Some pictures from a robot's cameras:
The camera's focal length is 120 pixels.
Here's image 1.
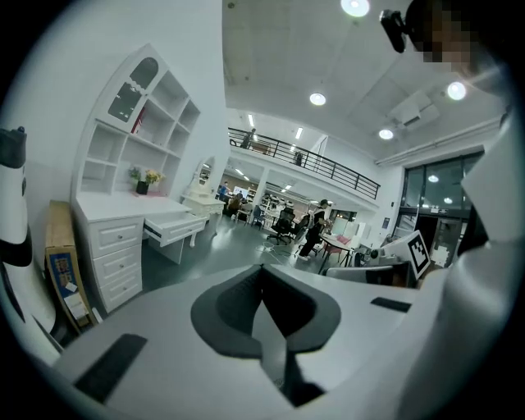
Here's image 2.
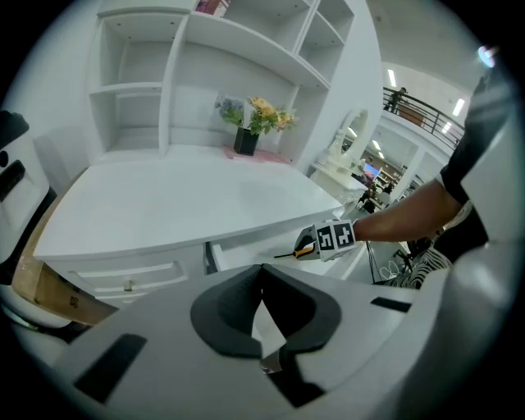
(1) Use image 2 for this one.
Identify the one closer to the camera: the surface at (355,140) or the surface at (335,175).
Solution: the surface at (335,175)
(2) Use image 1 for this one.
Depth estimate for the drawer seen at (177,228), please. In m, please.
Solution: approximately 0.82 m
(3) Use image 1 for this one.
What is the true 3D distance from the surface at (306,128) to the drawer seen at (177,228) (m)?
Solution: approximately 6.27 m
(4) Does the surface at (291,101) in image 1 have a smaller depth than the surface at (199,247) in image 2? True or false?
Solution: false
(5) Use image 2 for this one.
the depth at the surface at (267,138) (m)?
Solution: approximately 0.78 m
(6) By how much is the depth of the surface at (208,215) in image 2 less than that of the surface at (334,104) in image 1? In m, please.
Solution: 3.23 m
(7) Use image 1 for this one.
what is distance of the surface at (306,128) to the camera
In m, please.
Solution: approximately 4.99 m
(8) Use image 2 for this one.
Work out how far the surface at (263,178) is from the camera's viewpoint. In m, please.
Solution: approximately 0.47 m
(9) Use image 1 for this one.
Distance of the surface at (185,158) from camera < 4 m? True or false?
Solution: true
